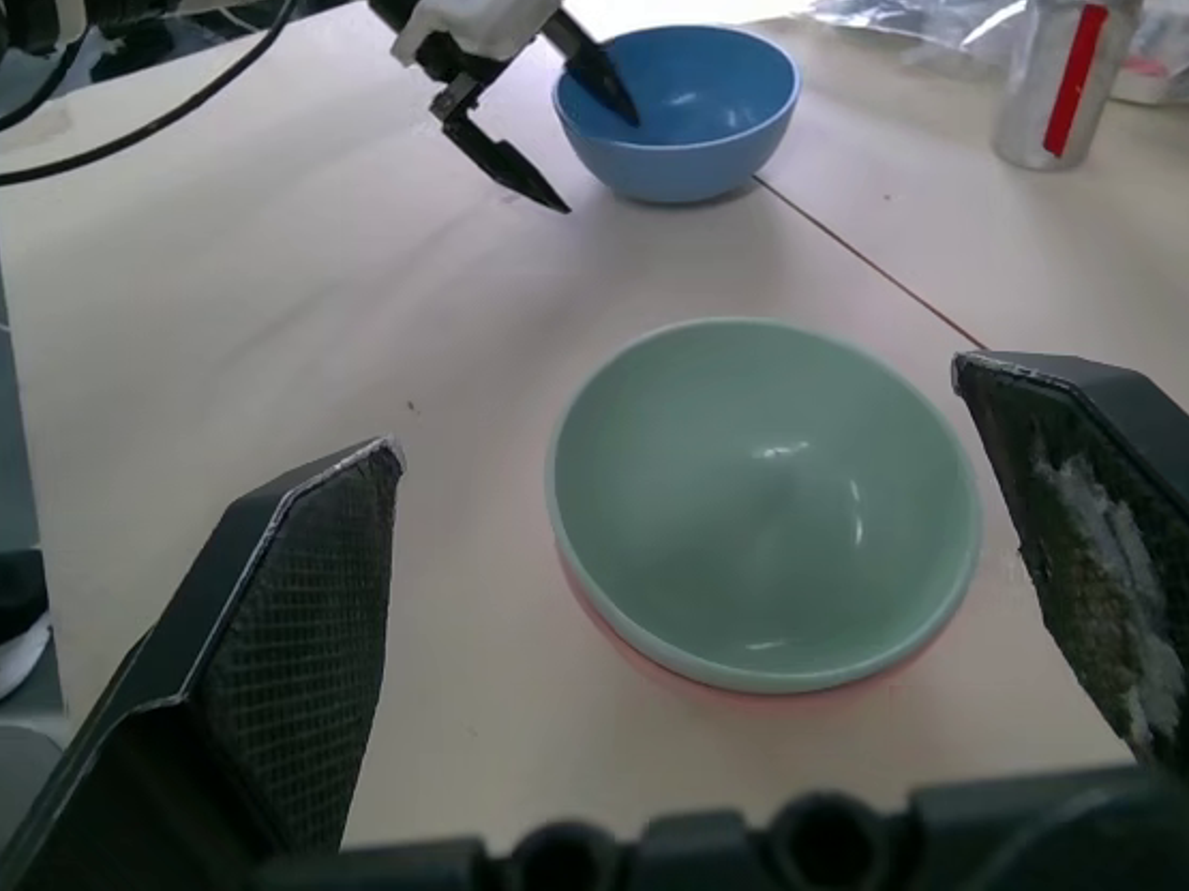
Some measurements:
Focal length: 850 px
<question>Does the green bowl at pixel <765, 506> stretch wider than 0.2 meters? Reply YES or NO.</question>
<answer>NO</answer>
<question>Distance of the green bowl at pixel <765, 506> from the lens? [metres] Tell me briefly.</question>
<answer>Maybe 0.294 meters.</answer>
<question>How far does the camera sit from the blue bowl at pixel <716, 88>? [metres] Answer in a sentence.</question>
<answer>The camera is 0.504 meters from the blue bowl at pixel <716, 88>.</answer>
